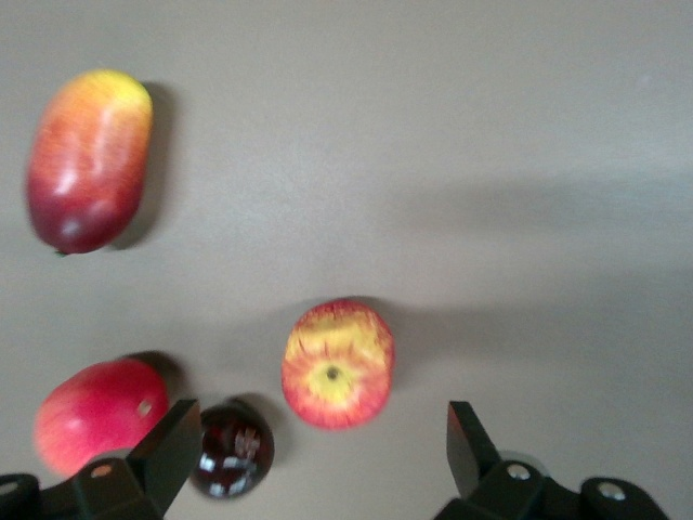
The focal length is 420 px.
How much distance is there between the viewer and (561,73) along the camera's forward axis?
0.834 ft

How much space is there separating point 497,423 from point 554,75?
22.9cm

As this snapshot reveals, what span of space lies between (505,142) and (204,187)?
7.98 inches

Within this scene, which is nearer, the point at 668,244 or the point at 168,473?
the point at 168,473

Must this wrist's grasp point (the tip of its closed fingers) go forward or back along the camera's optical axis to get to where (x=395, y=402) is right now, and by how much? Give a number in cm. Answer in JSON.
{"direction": "forward", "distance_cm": 13.2}

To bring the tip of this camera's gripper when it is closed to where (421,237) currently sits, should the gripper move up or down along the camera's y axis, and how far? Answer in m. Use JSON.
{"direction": "up", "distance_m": 0.080}

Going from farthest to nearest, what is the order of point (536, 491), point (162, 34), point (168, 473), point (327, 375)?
point (162, 34) → point (327, 375) → point (168, 473) → point (536, 491)

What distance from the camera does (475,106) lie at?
26.3 cm

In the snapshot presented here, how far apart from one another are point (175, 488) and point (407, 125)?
0.757ft

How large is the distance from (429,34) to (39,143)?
24.5cm

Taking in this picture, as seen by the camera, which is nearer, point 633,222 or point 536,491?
point 536,491

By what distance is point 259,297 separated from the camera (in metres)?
0.297

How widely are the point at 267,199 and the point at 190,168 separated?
6.0 cm

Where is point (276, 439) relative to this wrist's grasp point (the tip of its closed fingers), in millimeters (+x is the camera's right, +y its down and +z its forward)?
(-44, 68, 147)

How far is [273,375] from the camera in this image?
304mm

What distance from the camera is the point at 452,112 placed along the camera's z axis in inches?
10.44

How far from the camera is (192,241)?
29.8cm

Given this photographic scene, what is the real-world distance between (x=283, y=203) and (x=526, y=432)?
230 mm

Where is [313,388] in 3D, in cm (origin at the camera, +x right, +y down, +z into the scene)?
(-2.0, 6.9, 23.5)

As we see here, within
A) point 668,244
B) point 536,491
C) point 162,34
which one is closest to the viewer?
point 536,491

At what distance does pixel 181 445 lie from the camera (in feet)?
0.441

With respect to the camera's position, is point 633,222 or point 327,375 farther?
point 633,222

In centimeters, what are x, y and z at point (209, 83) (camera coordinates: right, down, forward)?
(-9.5, -12.2, 28.1)

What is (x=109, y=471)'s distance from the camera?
10.3 cm

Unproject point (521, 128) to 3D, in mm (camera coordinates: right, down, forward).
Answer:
(107, -85, 261)

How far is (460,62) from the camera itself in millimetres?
261

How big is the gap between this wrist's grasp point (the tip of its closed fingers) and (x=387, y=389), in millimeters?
81
